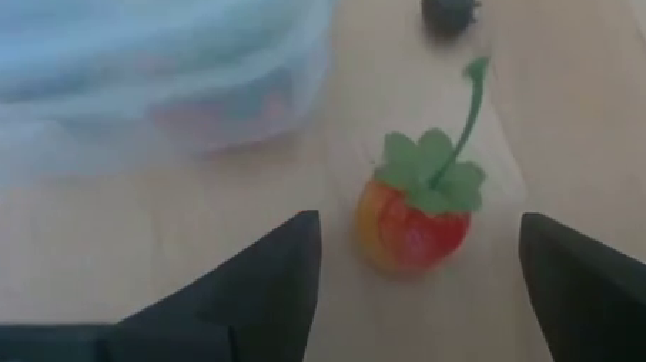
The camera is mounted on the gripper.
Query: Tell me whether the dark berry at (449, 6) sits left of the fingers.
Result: no
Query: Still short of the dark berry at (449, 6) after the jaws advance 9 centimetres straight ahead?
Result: no
